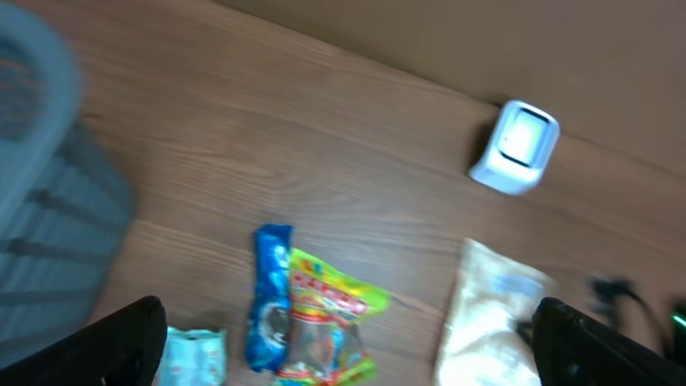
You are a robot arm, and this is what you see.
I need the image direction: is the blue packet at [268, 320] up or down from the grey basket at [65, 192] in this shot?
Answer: down
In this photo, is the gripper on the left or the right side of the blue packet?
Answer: right
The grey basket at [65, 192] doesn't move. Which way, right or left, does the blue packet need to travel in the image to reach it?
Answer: left
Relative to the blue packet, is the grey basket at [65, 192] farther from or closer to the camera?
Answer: closer
